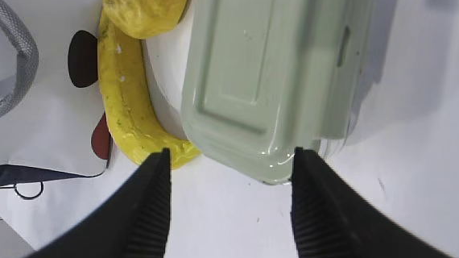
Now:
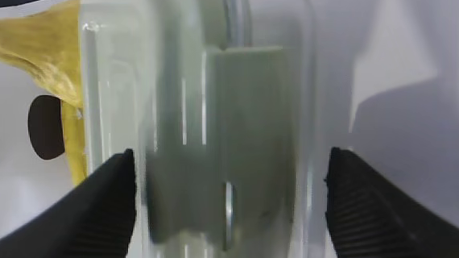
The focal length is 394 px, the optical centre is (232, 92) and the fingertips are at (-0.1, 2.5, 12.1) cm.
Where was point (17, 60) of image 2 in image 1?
out of view
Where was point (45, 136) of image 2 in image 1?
[80, 68]
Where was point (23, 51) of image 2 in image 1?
out of view
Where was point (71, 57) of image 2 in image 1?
out of view
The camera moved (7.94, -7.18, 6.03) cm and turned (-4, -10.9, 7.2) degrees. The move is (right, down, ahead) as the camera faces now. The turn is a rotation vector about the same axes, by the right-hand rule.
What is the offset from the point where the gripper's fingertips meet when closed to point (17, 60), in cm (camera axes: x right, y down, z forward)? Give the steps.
In image 1: out of view, so can't triangulate
Depth ≈ 23.6 cm
Right of the camera = (x − centre x) × depth ÷ focal length = (17 − 232) × 23.6 ÷ 394 = -12.9 cm
Down from the camera = (y − centre y) × depth ÷ focal length = (60 − 92) × 23.6 ÷ 394 = -1.9 cm
Offset = (right, down, depth) − fingertips = (-12.9, -1.9, 23.6) − (-0.1, 2.5, 12.1) = (-12.8, -4.4, 11.5) cm
Is that point where the fingertips would close? no
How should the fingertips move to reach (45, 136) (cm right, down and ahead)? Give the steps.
In image 1: (80, 68)
Lens distortion: small
Without the rotation = (80, 68) rotated by (4, 10.9, -7.2) degrees = (157, 56)
Disparity in x = 157 − 45 = 112 px
Pixels from centre = 157 − 232 = -75 px
Depth = (focal length × move right − pixels from centre × move ahead) ÷ disparity = (394 × 7.94 − (-75) × 6.03) ÷ 112 = (3128.36 − (-452.25)) ÷ 112 = 3580.61 ÷ 112 = 32.0 cm
Right of the camera = (x − centre x) × depth ÷ focal length = (45 − 232) × 32.0 ÷ 394 = -15.2 cm
Down from the camera = (y − centre y) × depth ÷ focal length = (136 − 92) × 32.0 ÷ 394 = 3.6 cm
Offset = (right, down, depth) − fingertips = (-15.2, 3.6, 32.0) − (-0.1, 2.5, 12.1) = (-15.1, 1.1, 19.9) cm
Is that point where the fingertips would close? no
